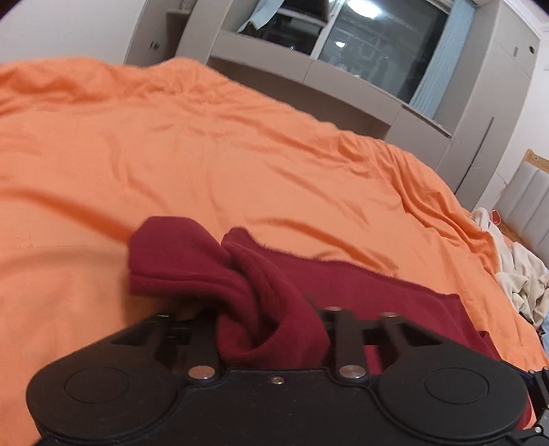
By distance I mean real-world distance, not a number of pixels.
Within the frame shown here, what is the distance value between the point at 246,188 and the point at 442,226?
2.211ft

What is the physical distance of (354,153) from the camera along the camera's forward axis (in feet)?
2.665

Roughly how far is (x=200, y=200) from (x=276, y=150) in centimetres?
39.3

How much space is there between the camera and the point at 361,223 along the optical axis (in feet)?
1.607

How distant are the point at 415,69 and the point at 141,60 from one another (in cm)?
256.8

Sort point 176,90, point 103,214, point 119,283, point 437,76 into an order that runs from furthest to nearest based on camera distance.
point 437,76
point 176,90
point 103,214
point 119,283

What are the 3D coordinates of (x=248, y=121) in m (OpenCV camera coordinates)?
(-0.104, -0.395, 0.822)

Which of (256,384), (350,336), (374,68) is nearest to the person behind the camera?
(256,384)

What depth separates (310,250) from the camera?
349 millimetres

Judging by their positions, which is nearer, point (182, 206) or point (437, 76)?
point (182, 206)

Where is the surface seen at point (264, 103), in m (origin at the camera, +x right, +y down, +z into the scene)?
(-0.058, -0.557, 0.970)

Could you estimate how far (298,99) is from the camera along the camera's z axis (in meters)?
1.673

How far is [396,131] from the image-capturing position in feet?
5.145

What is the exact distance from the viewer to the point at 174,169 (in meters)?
0.382

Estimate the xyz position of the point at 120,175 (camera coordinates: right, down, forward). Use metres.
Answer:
(-0.230, -0.088, 0.316)

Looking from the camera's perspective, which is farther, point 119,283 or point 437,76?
point 437,76

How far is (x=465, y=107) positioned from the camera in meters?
1.372

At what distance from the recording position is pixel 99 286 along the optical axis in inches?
4.70

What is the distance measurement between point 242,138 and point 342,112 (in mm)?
1299

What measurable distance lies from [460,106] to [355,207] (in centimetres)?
179.5

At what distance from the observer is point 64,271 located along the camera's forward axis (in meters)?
0.108

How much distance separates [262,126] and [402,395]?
0.871m

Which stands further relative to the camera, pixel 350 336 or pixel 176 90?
pixel 176 90
